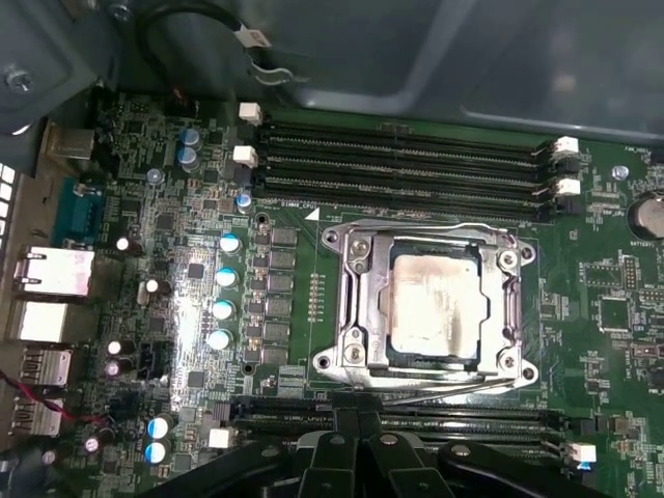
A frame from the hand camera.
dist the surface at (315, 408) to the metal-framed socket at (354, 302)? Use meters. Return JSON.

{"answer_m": 0.048}

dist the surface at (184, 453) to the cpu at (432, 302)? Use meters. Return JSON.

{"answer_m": 0.124}

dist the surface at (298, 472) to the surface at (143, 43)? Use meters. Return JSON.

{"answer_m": 0.154}

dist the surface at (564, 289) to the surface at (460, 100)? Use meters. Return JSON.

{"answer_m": 0.104}

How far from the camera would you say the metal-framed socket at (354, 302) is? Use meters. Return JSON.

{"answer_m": 0.183}

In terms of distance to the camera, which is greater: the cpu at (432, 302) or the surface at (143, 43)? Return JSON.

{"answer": "cpu at (432, 302)"}

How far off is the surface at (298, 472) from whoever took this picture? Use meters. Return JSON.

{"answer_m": 0.105}

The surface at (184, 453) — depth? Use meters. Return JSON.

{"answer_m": 0.171}

